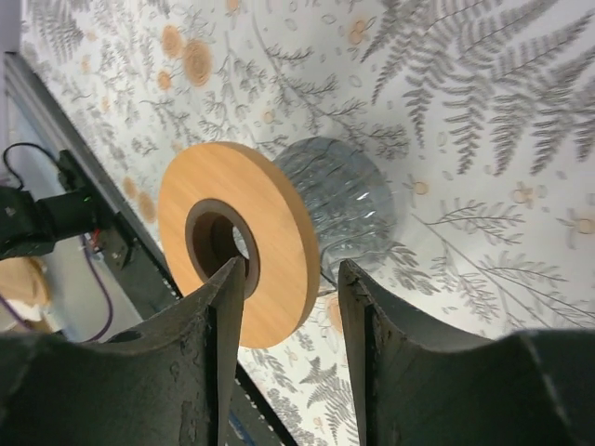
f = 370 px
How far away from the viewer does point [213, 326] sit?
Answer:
It's roughly 9.3 centimeters from the lens.
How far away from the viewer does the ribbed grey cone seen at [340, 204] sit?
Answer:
It's roughly 27.7 centimeters from the lens.
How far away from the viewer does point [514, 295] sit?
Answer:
It's roughly 21.9 centimeters from the lens.
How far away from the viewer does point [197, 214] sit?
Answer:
It's roughly 20.9 centimeters from the lens.
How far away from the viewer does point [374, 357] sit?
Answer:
It's roughly 8.9 centimeters from the lens.
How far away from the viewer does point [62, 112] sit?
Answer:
It's roughly 53.3 centimeters from the lens.
